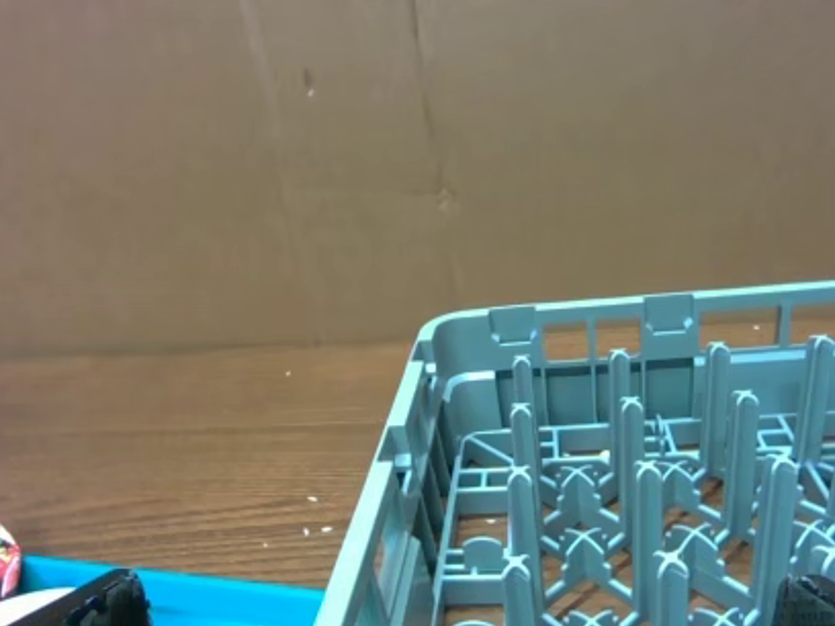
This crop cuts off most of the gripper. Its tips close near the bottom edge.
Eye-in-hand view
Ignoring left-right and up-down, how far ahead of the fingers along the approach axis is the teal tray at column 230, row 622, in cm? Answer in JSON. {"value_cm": 18.3}
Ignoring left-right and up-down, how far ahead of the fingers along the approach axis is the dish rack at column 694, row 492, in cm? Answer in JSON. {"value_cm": 22.9}
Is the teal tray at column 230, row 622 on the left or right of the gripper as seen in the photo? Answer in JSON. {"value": "left"}
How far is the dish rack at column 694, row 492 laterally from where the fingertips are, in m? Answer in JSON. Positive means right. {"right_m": 0.125}
